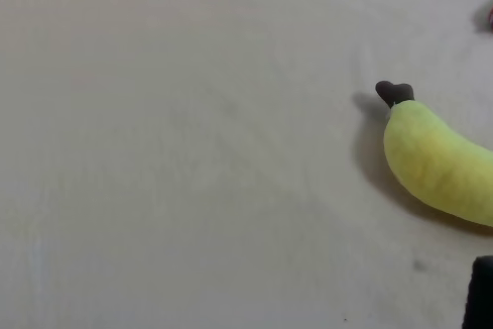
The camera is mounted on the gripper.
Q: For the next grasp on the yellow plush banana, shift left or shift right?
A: Right.
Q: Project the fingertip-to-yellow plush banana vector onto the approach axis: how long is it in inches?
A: Roughly 10.2 inches.
